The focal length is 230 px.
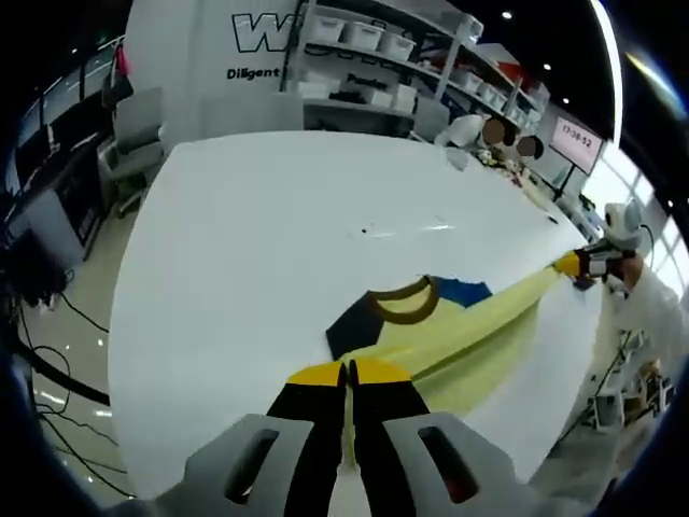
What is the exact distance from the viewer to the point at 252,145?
0.62 m

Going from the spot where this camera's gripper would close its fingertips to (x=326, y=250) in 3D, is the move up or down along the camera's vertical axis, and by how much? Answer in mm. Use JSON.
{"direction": "up", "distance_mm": 64}

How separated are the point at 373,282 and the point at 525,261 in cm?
50.2

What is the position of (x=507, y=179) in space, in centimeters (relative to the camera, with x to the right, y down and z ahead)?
(95.9, -48.0, 108.5)

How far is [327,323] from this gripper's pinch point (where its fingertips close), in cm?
17.7

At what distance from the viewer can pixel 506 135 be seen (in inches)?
49.08

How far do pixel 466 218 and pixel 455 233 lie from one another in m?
0.11

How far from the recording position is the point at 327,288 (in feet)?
1.10

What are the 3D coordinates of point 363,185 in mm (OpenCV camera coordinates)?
(34, -184, 559)

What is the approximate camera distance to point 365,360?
106 mm

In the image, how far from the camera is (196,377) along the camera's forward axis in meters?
0.20

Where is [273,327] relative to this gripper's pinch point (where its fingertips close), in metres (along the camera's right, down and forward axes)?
(-0.095, 0.039, 0.150)

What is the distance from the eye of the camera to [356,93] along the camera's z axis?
171.1cm

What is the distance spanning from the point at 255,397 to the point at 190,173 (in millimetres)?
555

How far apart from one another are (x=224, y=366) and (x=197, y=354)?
0.04 meters

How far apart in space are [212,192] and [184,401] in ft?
1.38

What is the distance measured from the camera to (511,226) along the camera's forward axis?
64.0cm

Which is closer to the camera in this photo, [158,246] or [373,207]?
[158,246]

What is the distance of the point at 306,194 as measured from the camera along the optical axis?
48.3cm

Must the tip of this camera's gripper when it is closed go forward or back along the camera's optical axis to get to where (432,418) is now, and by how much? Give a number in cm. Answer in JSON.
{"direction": "back", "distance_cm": 6.7}

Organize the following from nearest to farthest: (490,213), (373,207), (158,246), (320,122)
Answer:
(158,246), (373,207), (490,213), (320,122)

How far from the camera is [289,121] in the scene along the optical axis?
31.46 inches

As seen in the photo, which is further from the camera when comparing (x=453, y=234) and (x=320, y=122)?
(x=320, y=122)

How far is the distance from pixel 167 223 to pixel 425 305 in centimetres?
50.4

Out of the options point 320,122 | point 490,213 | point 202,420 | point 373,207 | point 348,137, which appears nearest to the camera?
point 202,420

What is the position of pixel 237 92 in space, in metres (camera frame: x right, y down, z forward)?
(-1.100, -1.626, 1.590)

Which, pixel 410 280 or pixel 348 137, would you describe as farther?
pixel 348 137
